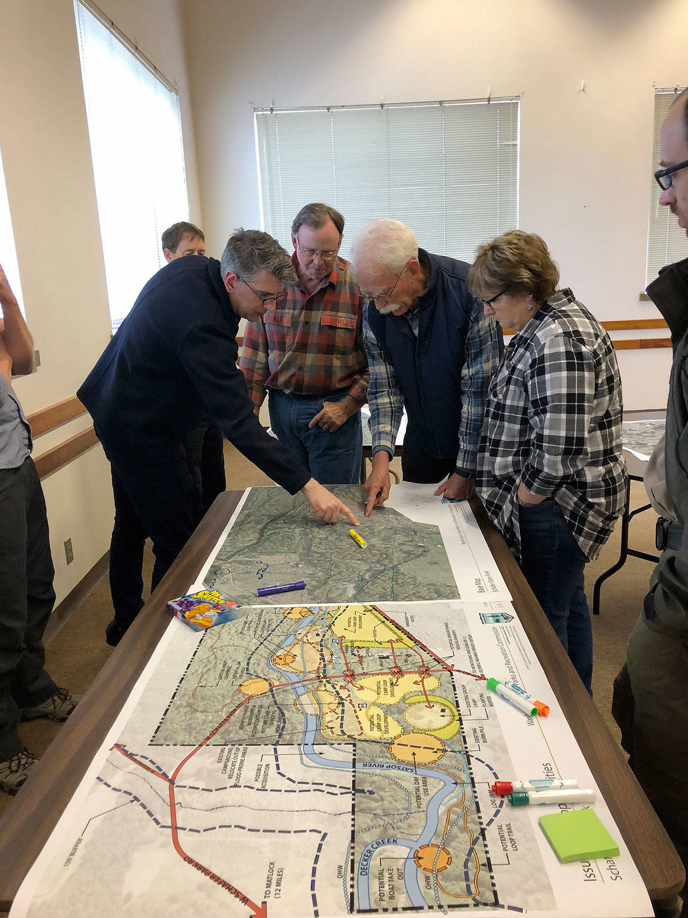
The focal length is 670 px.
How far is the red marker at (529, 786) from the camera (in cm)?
81.6
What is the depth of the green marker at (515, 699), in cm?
98.4
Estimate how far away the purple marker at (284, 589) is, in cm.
136.6
